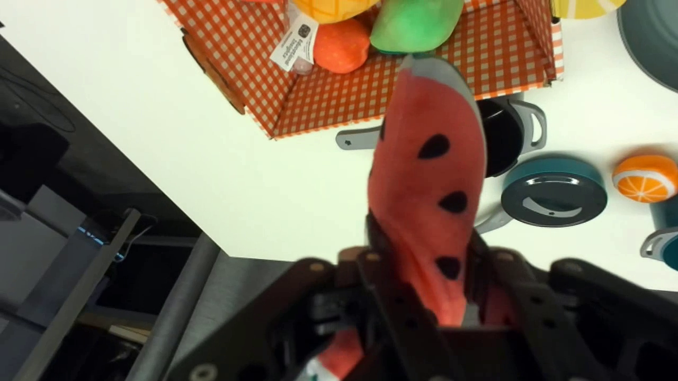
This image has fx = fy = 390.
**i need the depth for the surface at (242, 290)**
107.0 cm

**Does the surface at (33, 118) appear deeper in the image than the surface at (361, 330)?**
yes

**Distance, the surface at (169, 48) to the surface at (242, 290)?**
75.3 cm

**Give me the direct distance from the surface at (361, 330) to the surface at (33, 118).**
270.7 cm

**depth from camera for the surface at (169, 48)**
46.3 cm

